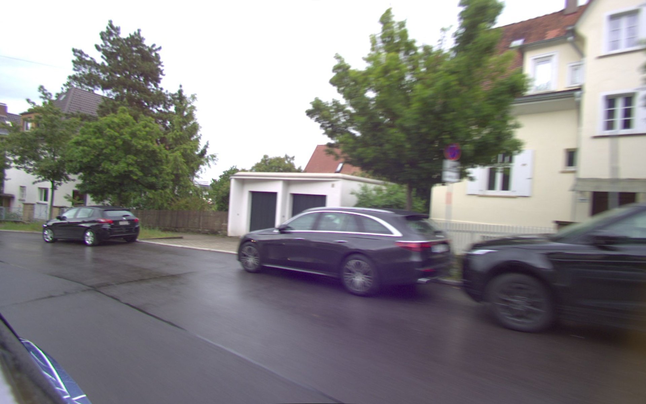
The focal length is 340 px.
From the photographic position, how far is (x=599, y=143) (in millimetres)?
10115

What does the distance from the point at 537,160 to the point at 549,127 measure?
1.14m

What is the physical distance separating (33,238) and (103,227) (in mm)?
7173

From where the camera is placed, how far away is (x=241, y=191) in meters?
17.6

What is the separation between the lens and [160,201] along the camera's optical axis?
69.3ft

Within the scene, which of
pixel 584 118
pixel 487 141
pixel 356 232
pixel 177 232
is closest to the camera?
pixel 356 232

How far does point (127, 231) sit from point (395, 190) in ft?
35.6

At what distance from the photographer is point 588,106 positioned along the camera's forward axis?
1035cm

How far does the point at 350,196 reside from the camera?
1412cm

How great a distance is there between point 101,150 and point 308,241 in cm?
1294

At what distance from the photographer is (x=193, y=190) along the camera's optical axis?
22.1 m

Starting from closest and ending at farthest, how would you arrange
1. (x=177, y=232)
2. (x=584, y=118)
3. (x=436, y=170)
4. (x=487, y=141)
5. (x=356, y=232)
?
(x=356, y=232)
(x=487, y=141)
(x=436, y=170)
(x=584, y=118)
(x=177, y=232)

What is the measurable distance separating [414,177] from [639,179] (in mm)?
6868

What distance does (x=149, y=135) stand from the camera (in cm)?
1695

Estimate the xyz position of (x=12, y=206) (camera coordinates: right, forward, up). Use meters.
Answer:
(-27.31, 30.02, -0.53)

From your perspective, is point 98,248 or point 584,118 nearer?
point 584,118

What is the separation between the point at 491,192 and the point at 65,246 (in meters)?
16.3

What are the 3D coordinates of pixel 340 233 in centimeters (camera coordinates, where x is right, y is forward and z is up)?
(40, 612, -57)

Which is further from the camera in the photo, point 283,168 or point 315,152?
point 315,152

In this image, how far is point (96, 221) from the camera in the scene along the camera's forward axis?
12319 millimetres

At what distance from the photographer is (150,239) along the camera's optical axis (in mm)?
15104

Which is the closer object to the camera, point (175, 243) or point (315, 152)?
point (175, 243)

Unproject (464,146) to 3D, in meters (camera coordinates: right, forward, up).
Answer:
(3.27, 7.51, 1.19)
